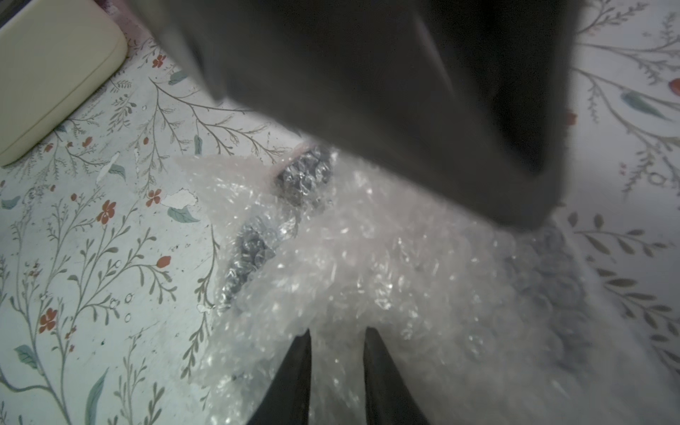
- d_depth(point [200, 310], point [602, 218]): 0.034 m
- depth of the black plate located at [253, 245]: 0.147 m
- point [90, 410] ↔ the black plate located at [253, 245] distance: 0.128 m
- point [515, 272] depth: 0.110 m
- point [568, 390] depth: 0.093 m
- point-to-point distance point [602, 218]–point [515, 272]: 0.046 m
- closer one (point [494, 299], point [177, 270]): Point [494, 299]
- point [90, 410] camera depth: 0.138 m
